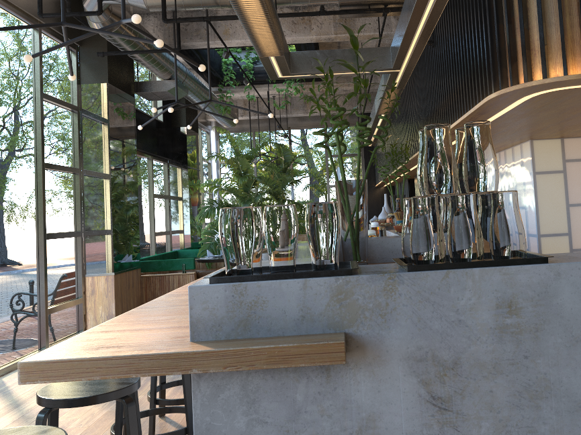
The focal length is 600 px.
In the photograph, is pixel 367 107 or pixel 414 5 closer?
pixel 414 5

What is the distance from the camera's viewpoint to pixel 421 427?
5.36 ft

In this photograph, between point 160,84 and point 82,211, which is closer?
point 82,211

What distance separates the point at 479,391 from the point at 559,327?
0.28 meters

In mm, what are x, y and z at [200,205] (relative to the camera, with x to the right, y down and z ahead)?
(-1781, -248, 12188)

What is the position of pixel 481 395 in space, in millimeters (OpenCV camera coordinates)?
(523, 484, 1620)

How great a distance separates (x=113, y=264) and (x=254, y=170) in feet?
27.6

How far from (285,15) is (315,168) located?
1052 cm

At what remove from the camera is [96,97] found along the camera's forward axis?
8083 mm

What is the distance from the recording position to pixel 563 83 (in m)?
3.15

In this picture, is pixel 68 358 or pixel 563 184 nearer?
pixel 68 358

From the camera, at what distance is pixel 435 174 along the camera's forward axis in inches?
66.0

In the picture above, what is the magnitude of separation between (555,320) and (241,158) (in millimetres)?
10916

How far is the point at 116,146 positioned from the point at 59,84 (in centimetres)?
107

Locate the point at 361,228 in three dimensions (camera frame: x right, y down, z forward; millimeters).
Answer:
(422, 65, 3519)

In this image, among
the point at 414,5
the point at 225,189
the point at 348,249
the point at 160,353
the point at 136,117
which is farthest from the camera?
the point at 225,189

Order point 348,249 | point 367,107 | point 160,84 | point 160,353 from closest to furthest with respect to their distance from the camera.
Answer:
1. point 160,353
2. point 348,249
3. point 160,84
4. point 367,107

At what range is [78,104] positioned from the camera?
318 inches

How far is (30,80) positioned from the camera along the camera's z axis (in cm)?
698

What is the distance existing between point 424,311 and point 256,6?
1643 mm

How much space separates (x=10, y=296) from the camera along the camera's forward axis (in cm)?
650

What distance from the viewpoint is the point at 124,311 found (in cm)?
840

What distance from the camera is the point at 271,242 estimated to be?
5.75 feet
